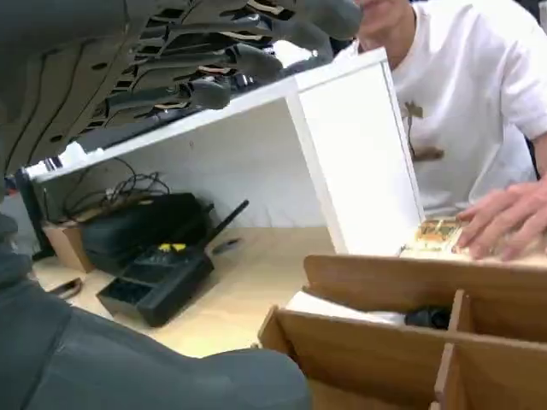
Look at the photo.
nearer item, the spot at (461, 150) vs the spot at (41, 202)	spot at (461, 150)
the spot at (423, 231) behind the spot at (327, 178) (depth) (m)	0.129
the spot at (266, 301)–the spot at (41, 202) distance (m)	0.840
lens-to-spot at (473, 83) distance (m)	0.694
the spot at (266, 301) depth (from camera) (m)	0.484
measured depth of the spot at (407, 204) (m)	0.504
the spot at (473, 83) distance from the spot at (327, 178) (m)	0.491
